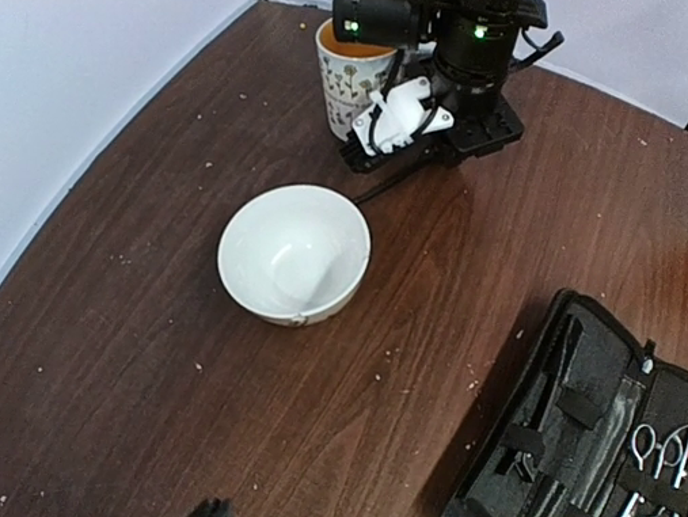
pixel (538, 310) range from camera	37.1 cm
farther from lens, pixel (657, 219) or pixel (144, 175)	Pixel (144, 175)
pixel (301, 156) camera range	47.4 cm
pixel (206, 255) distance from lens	42.3 cm
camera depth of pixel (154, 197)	46.6 cm
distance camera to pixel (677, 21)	42.0 cm
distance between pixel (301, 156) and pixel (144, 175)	18.4 cm
